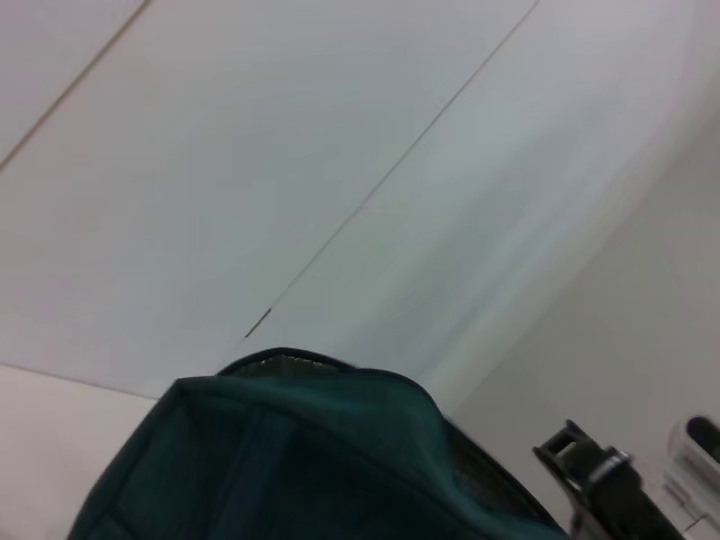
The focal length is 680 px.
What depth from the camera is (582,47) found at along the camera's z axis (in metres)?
0.926

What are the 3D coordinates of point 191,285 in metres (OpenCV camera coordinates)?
(-0.151, 0.011, 0.641)

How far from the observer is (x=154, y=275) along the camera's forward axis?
59.7 centimetres

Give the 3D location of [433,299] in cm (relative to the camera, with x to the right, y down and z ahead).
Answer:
(13.3, 4.3, 113.1)

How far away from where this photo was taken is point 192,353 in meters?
0.717

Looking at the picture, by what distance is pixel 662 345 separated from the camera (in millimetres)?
1716

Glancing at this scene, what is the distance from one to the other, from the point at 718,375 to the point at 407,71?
54.13 inches

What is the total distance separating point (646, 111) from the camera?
130.7 centimetres

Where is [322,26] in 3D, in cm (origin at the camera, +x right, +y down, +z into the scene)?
(-2.5, -19.9, 55.3)

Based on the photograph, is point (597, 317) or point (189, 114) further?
point (597, 317)

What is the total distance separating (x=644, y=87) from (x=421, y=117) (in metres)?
0.656

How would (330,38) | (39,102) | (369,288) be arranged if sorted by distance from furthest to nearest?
(369,288), (330,38), (39,102)

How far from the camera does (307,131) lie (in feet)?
2.036

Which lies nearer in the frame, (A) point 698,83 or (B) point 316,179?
(B) point 316,179

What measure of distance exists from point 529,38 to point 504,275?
593 millimetres

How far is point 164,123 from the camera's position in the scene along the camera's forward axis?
500 millimetres

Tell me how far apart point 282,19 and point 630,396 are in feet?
4.866

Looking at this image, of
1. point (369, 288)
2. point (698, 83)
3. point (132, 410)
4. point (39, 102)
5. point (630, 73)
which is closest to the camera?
point (39, 102)

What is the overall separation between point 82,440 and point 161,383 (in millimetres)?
177

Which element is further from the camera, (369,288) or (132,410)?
(369,288)

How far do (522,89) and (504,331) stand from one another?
2.728ft

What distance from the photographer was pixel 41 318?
21.10 inches

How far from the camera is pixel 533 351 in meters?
1.781
